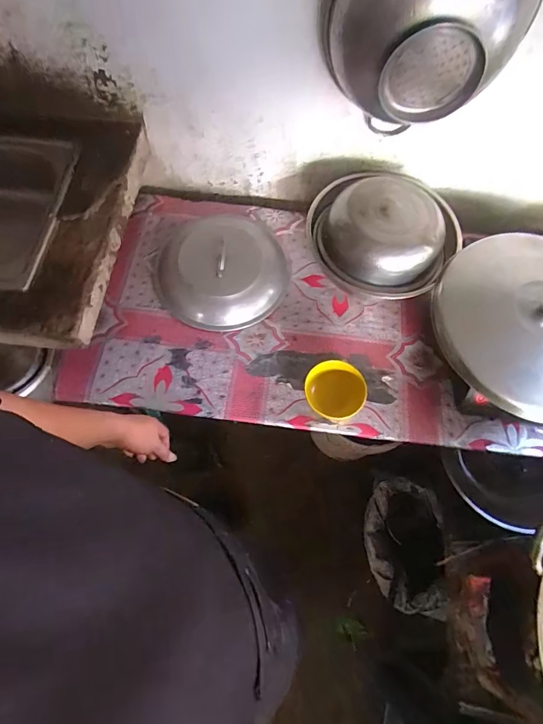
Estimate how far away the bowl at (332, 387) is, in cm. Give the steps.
Endpoints: (304, 391), (367, 391)
True span ~ 12.3 cm
Apparent span = 367 - 304 = 63 px
Focal length ~ 400 px
Depth = focal length * true span / apparent span = 400 * 12.3 / 63 = 78.1 cm
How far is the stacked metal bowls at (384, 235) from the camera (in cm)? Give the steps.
Endpoints: (307, 233), (462, 234)
True span ~ 32.5 cm
Apparent span = sqrt((462 - 307)**2 + (234 - 233)**2) = 155 px
Depth = focal length * true span / apparent span = 400 * 32.5 / 155 = 83.9 cm
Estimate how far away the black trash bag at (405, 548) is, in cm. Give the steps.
Endpoints: (407, 479), (403, 614)
True span ~ 41.6 cm
Apparent span = sqrt((407 - 403)**2 + (614 - 479)**2) = 135 px
Depth = focal length * true span / apparent span = 400 * 41.6 / 135 = 123.3 cm
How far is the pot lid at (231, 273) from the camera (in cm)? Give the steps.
Endpoints: (155, 273), (289, 273)
True span ~ 29.8 cm
Apparent span = 289 - 155 = 134 px
Depth = focal length * true span / apparent span = 400 * 29.8 / 134 = 89.0 cm
